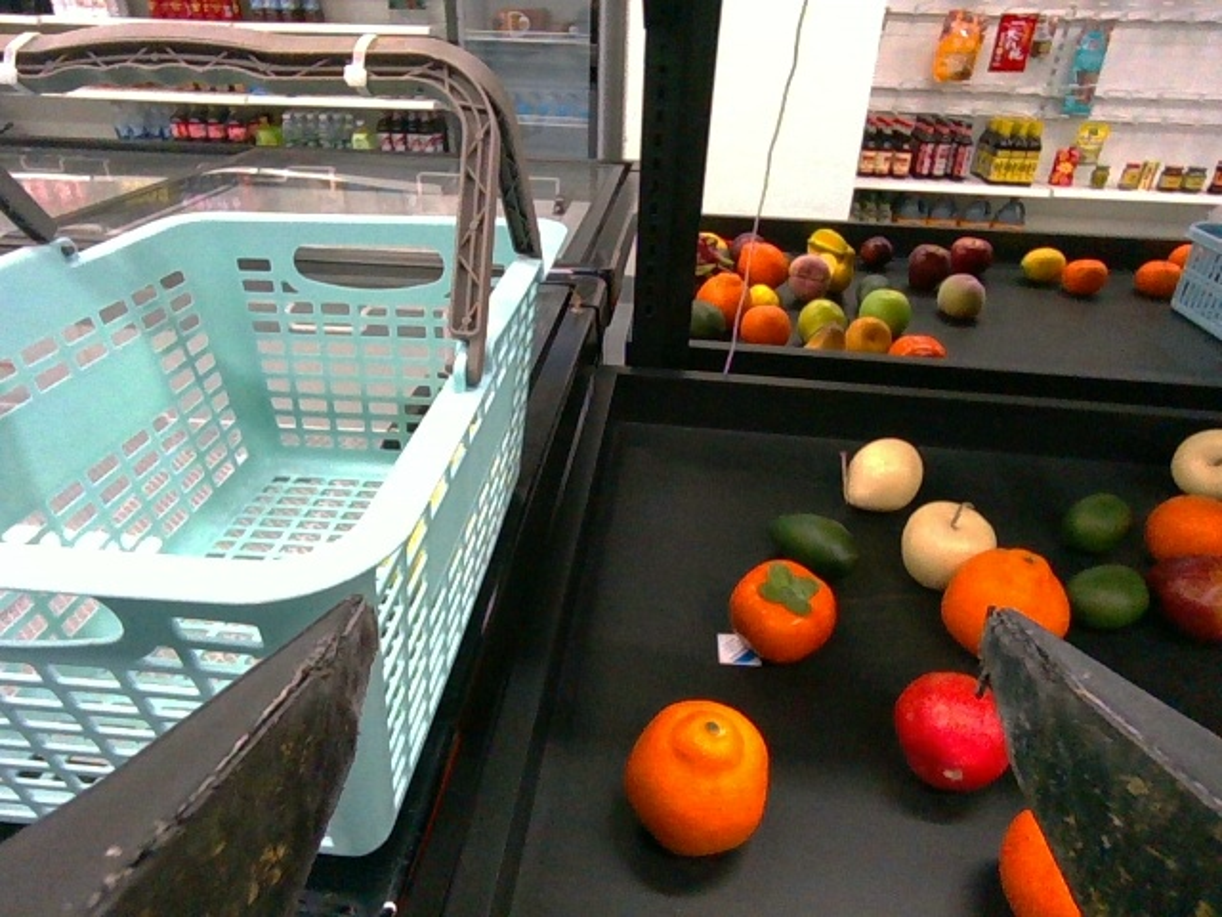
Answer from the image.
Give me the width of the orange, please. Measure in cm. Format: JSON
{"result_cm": 9.0}
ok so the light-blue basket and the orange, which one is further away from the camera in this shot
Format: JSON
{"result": "light-blue basket"}
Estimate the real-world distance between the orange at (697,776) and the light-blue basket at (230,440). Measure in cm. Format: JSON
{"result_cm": 39.8}
